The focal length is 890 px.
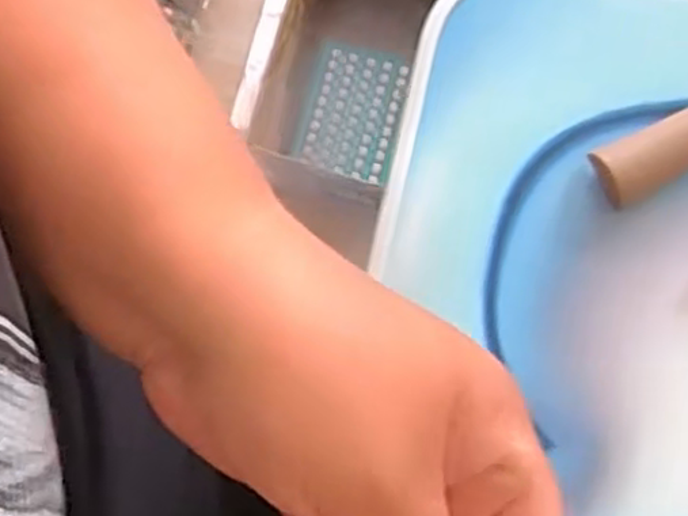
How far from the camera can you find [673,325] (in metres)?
0.277

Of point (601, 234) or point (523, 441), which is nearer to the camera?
point (523, 441)

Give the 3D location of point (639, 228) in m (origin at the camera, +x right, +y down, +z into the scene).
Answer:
(0.096, -0.009, 0.287)

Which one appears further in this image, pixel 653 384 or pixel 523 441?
pixel 653 384

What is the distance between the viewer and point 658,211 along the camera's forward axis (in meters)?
0.289

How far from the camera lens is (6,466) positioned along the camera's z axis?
19.1 centimetres

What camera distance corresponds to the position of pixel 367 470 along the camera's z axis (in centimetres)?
18.4

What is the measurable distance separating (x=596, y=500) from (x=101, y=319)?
0.514 ft

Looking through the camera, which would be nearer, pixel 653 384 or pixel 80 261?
pixel 80 261

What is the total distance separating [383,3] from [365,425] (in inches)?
29.90

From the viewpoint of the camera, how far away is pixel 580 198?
29.0cm

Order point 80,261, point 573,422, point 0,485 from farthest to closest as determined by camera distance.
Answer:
point 573,422 → point 80,261 → point 0,485

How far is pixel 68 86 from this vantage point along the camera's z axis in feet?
0.676

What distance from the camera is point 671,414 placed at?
272 millimetres

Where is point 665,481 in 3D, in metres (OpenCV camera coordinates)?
(0.098, 0.068, 0.269)

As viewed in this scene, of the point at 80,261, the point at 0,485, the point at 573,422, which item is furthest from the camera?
the point at 573,422

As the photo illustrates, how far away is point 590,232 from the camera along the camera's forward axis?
0.285m

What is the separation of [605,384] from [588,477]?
2.9 cm

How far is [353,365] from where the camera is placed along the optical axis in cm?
18.6

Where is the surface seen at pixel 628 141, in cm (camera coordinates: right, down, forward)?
(9.3, -3.8, 28.7)

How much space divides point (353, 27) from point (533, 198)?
2.093ft

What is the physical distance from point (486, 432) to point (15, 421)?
105 mm

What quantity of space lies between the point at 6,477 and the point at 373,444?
80 millimetres
